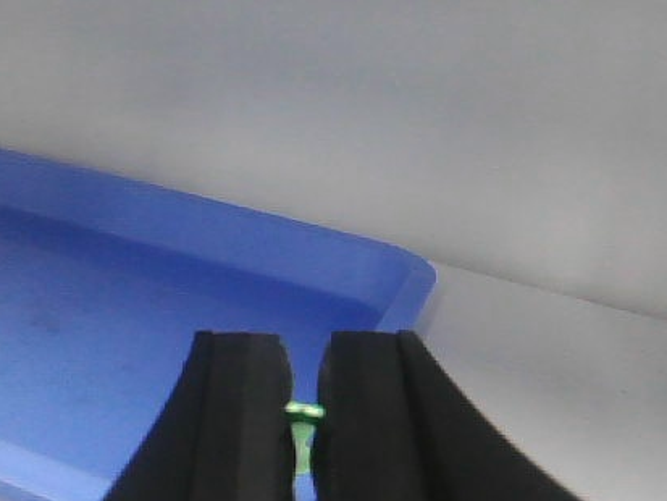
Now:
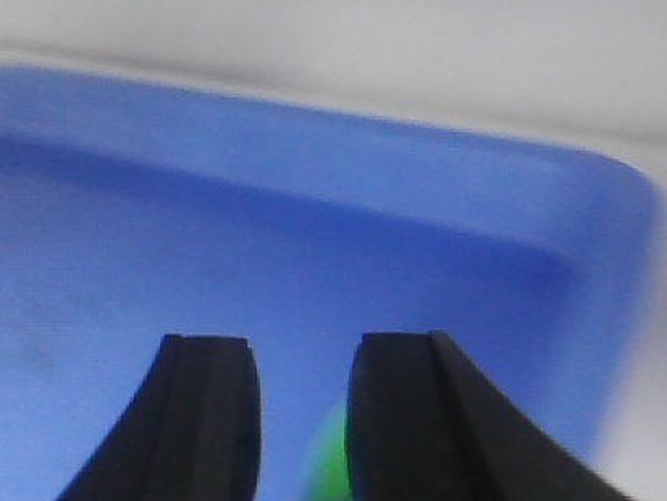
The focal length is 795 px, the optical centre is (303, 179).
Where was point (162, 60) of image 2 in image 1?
[94, 168]
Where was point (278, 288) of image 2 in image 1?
[192, 306]
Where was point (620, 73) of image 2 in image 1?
[421, 214]
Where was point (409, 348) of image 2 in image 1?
on the gripper
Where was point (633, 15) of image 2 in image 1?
[431, 177]
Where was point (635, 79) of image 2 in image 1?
[430, 219]
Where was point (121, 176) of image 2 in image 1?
[74, 234]
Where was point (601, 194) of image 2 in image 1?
[399, 268]
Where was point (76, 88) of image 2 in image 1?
[46, 169]
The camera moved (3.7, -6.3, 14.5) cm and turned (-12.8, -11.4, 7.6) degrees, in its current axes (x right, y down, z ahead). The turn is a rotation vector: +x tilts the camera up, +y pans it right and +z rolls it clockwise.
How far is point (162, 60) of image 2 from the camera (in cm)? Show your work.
In image 1: (94, 168)
Lens distortion: small
Without the rotation = (94, 168) rotated by (12.8, 11.4, -7.6) degrees = (242, 8)
Disparity in x = 242 - 162 = 80 px
Pixels from centre = 242 - 303 = -61 px
Depth = (focal length · move right - pixels from centre · move ahead) / disparity = (795 · 3.7 - (-61) · 14.5) / 80 = (2941.5 - (-884.5)) / 80 = 3826 / 80 = 47.8 cm
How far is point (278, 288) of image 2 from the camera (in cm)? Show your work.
In image 1: (192, 306)
Lens distortion: small
Without the rotation = (192, 306) rotated by (12.8, 11.4, -7.6) degrees = (357, 130)
Disparity in y = 130 - 288 = -158 px
Pixels from centre = 130 - 179 = -49 px
Depth = (focal length · move down - pixels from centre · move ahead) / disparity = (795 · (-6.3) - (-49) · 14.5) / (-158) = (-5008.5 - (-710.5)) / (-158) = -4298 / (-158) = 27.2 cm
